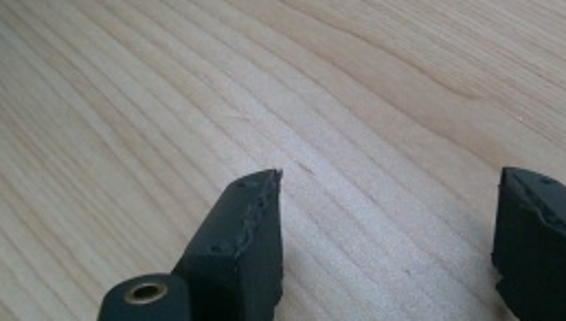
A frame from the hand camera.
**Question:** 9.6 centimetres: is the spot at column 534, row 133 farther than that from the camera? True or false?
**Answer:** true

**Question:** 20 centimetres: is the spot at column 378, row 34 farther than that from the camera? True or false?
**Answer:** false

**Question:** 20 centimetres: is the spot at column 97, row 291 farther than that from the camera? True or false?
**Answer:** false

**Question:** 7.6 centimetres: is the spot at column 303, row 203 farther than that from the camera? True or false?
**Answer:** true

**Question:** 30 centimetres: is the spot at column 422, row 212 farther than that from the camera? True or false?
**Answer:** false

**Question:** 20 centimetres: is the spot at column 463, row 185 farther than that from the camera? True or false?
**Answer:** false

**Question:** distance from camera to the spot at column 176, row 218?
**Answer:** 12.4 centimetres

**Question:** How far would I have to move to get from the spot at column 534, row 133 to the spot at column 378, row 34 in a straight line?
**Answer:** 5.7 centimetres

